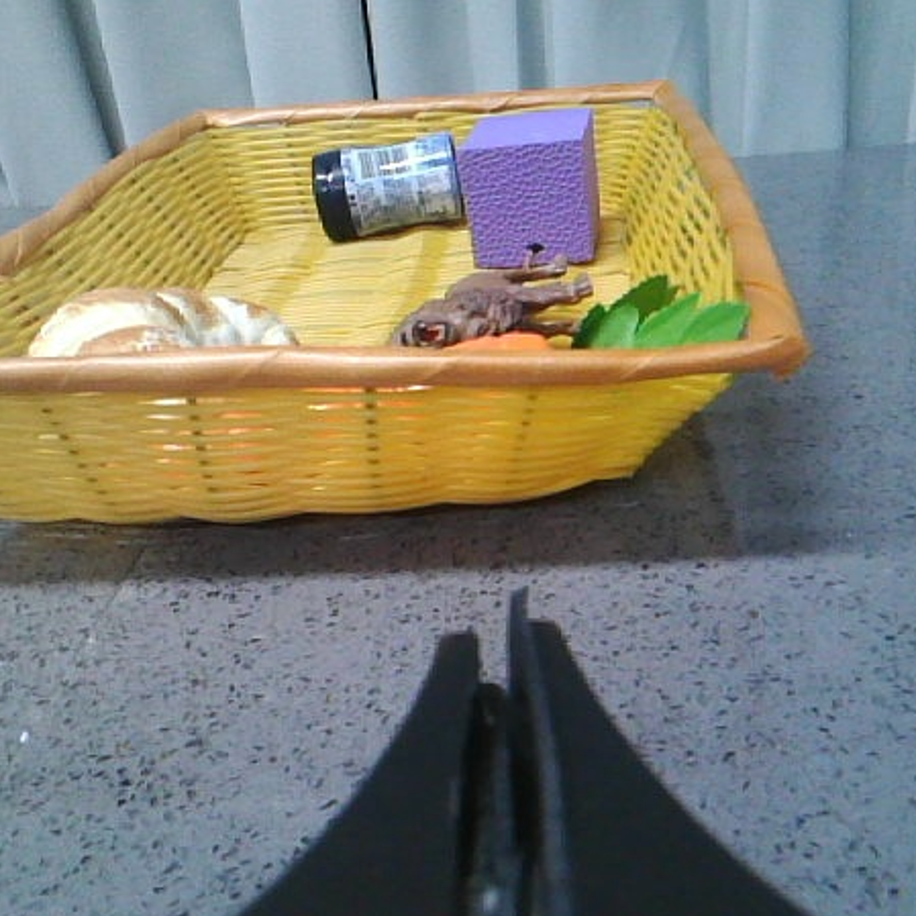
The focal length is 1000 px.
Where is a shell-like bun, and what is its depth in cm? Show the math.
Position in the image: (164, 325)
Endpoints: (44, 325), (270, 314)
Apparent size = √((270 - 44)² + (325 - 314)²) = 226 px
Physical size ≈ 8.1 cm
Distance from the camera = focal length · physical size / apparent size = 1000 · 8.1 / 226 = 35.8 cm
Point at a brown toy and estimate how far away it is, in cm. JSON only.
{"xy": [488, 302], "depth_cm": 37.1}
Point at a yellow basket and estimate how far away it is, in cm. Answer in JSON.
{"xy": [307, 445], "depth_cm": 26.4}
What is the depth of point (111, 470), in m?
0.273
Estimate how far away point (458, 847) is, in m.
0.072
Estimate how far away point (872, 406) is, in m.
0.357
